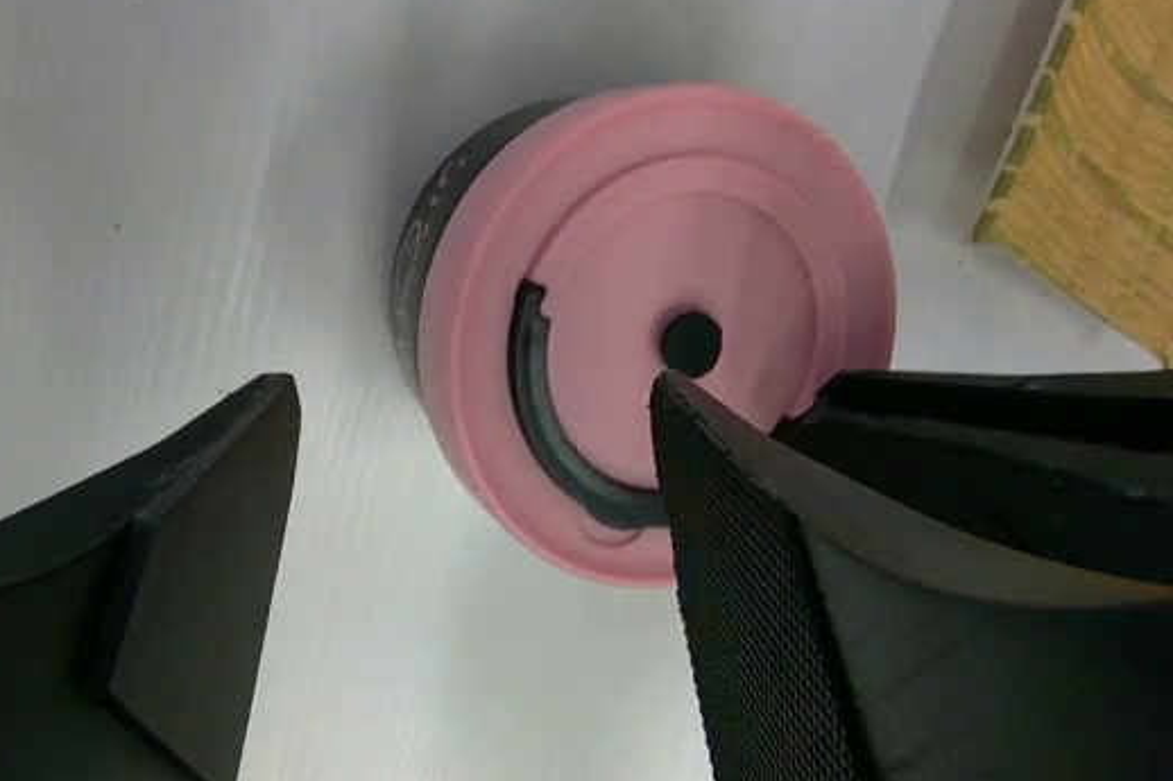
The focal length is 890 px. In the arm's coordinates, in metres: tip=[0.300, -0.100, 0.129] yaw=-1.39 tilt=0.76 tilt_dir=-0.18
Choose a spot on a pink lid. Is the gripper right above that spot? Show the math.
Pink lid: pixel (685, 209)
Where the gripper would land: (346, 283)
Gap right in the image ≈ 0.066 m
Gap up in the image ≈ 0.026 m
Image right, in the arm's axes = (cos(yaw), sin(yaw)) = (cos(-1.39), sin(-1.39)) = (0.180, -0.984)
Image up, in the arm's axes = (-sin(yaw), cos(yaw)) = (0.984, 0.180)
Move = gap right × image right + gap up × image up = 0.066 × (0.180, -0.984) + 0.026 × (0.984, 0.180) = (0.037, -0.060) m
Target = tip + move = (0.300, -0.100) + (0.037, -0.060) = (0.337, -0.160) m
Length of the move = √(0.037² + (-0.060)²) = 0.070 m
Lined up (within 0.02 m)? 0.070 ≥ 0.02, so no
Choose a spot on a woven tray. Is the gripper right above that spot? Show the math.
Woven tray: pixel (1081, 200)
Where the gripper would land: (346, 283)
Gap right in the image ≈ 0.254 m
Gap up in the image ≈ 0.018 m
Image right, in the arm's axes = (cos(yaw), sin(yaw)) = (cos(-1.39), sin(-1.39)) = (0.180, -0.984)
Image up, in the arm's axes = (-sin(yaw), cos(yaw)) = (0.984, 0.180)
Move = gap right × image right + gap up × image up = 0.254 × (0.180, -0.984) + 0.018 × (0.984, 0.180) = (0.063, -0.247) m
Target = tip + move = (0.300, -0.100) + (0.063, -0.247) = (0.363, -0.347) m
Length of the move = √(0.063² + (-0.247)²) = 0.255 m
Lined up (within 0.02 m)? 0.255 ≥ 0.02, so no
